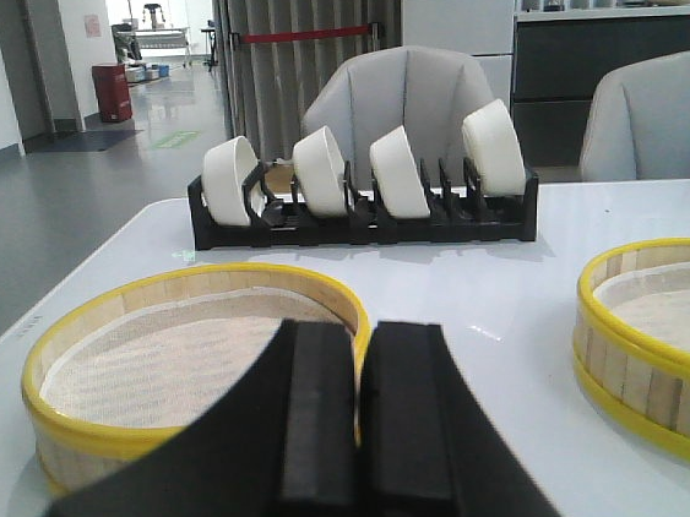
> How far apart, point to point, are the surface at x=662, y=256 and the surface at x=509, y=371? Tell me briefly.
About 17.5cm apart.
> Which one is farther, camera-wise: the surface at x=565, y=217 or the surface at x=662, y=256? Tell me briefly.
It's the surface at x=565, y=217.
> Depth to the surface at x=617, y=223, please. Tell me briefly.
Estimated at 74.1cm.
> Is the separation between the surface at x=685, y=130 and the camera under 140cm?
yes
> Estimate how far from the lens the surface at x=620, y=511 is. Tell me briefly.
It's roughly 33.6cm from the lens.
> Along the viewing direction, how far away is the surface at x=509, y=371? Tell me briefly.
46.3cm or so.
